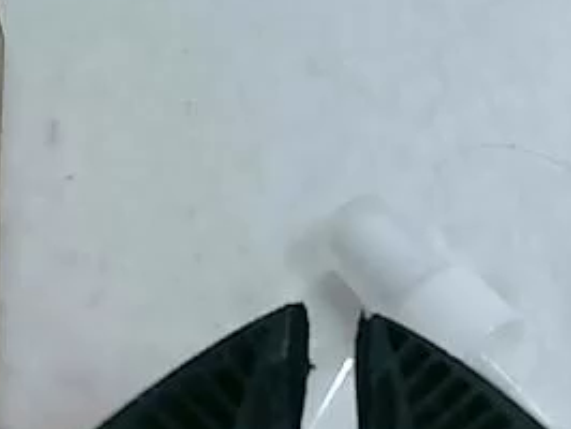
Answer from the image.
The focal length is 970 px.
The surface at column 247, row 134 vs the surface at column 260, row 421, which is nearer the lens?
Weighing the surface at column 247, row 134 against the surface at column 260, row 421 for camera distance, the nearer is the surface at column 260, row 421.
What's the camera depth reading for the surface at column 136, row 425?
In this image, the depth of the surface at column 136, row 425 is roughly 109 mm.
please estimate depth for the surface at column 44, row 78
The distance between the lens and the surface at column 44, row 78 is 256 mm.
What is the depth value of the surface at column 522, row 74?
The z-distance from the camera to the surface at column 522, row 74 is 244 mm.
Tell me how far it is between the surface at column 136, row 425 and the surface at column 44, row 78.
A straight line from the surface at column 136, row 425 to the surface at column 44, row 78 would be 164 mm long.
